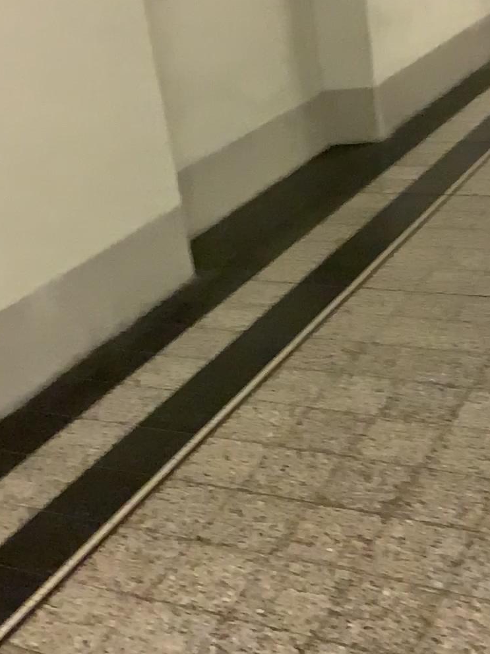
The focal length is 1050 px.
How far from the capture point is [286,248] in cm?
409

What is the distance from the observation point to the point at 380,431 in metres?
2.76

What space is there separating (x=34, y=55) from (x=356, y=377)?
136 centimetres

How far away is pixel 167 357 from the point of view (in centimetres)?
336

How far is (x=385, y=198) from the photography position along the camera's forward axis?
444cm

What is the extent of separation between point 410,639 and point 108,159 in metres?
2.04

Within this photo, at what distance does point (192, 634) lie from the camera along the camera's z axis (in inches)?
85.0

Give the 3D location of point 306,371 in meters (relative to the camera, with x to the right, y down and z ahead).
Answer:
(0.18, 0.13, 3.13)

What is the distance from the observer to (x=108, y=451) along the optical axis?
2.88 metres

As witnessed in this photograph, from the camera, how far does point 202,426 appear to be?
2.92 meters

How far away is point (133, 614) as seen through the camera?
7.36 ft

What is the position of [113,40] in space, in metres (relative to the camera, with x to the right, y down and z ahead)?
(-0.44, -0.96, 3.51)

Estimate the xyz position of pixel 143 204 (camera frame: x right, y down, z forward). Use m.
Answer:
(-0.36, -0.44, 3.74)

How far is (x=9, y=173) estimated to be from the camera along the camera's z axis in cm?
312
